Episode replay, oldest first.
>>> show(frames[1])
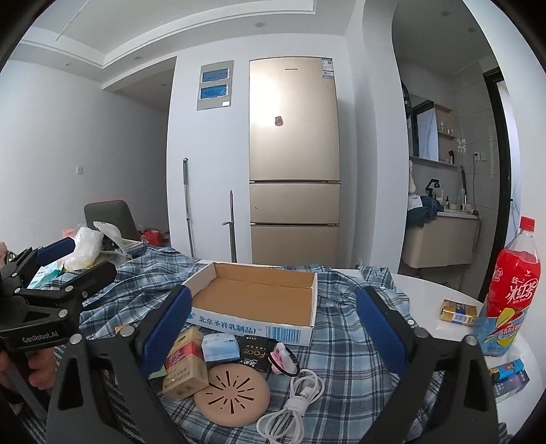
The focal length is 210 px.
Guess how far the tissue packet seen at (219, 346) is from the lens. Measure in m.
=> 0.204 m
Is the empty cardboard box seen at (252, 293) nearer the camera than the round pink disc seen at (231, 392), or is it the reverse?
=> the round pink disc
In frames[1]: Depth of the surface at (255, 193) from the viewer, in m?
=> 1.208 m
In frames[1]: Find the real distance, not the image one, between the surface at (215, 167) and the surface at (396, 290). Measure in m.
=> 1.671 m
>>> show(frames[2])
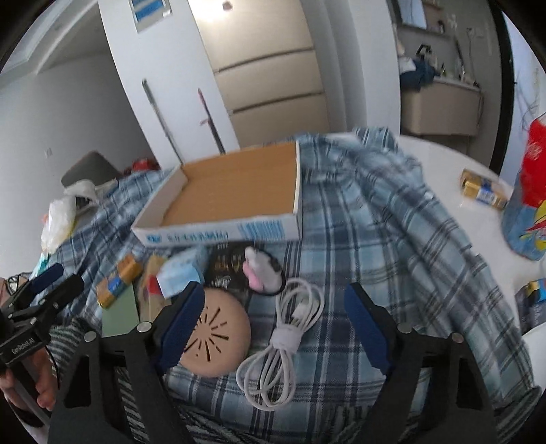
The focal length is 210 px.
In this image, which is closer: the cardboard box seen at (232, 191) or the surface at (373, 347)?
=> the surface at (373, 347)
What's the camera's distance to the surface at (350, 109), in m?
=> 1.285 m
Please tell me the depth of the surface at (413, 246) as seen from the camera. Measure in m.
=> 0.163 m
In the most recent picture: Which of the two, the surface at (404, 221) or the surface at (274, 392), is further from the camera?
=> the surface at (404, 221)
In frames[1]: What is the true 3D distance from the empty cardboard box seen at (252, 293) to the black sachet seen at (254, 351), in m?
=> 0.188 m
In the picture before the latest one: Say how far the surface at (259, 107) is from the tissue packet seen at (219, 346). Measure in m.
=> 1.226 m
